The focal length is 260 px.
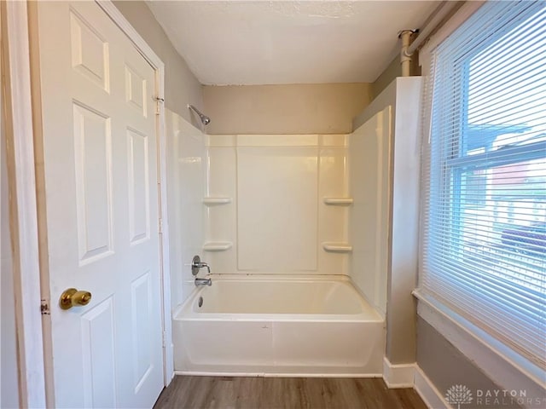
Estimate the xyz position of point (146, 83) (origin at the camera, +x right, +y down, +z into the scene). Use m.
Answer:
(-0.68, -0.65, 1.40)

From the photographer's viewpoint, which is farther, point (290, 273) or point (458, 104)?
point (290, 273)

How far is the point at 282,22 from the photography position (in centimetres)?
153

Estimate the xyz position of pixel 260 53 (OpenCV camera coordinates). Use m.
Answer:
(-0.09, -1.09, 1.88)

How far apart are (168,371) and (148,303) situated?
57 centimetres

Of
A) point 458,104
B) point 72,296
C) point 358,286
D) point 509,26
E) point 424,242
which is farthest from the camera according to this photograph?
point 358,286

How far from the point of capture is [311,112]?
8.12 ft

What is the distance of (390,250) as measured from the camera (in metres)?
1.64

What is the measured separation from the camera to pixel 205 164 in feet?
8.03

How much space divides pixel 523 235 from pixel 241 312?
2.07 m

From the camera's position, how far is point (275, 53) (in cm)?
188

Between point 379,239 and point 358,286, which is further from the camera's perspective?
point 358,286

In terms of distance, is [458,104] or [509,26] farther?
[458,104]

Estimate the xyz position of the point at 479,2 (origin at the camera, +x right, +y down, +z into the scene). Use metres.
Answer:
(0.91, -0.89, 1.15)

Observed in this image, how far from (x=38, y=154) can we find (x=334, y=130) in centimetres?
221

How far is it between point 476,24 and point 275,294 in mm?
2274

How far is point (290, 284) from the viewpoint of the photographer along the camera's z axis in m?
2.45

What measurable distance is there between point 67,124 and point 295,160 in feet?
6.06

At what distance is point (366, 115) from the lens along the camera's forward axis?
208 centimetres

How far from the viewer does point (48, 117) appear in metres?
0.78

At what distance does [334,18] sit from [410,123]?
0.75 metres

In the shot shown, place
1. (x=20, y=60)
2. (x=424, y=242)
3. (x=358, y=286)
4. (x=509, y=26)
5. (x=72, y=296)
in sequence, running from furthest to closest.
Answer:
(x=358, y=286) → (x=424, y=242) → (x=509, y=26) → (x=72, y=296) → (x=20, y=60)

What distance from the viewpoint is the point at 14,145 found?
0.71 m
